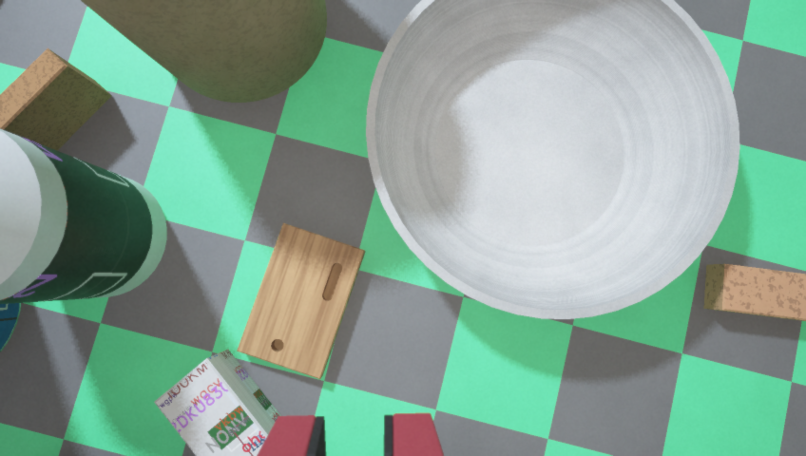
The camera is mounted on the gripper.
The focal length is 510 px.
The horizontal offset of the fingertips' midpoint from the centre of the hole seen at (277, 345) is 4.4 cm.
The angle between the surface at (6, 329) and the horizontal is 90°.
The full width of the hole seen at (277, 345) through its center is 0.6 cm.
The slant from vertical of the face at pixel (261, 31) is 2°.
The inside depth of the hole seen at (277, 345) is 0.6 cm.
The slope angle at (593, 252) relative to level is 38°.
